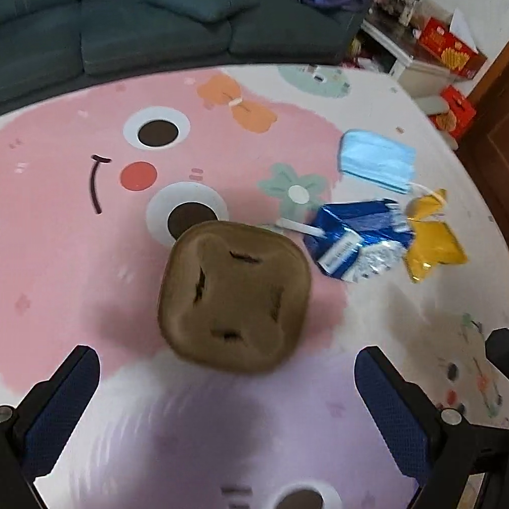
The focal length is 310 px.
> Width across the brown pulp tray, please.
9.4 cm
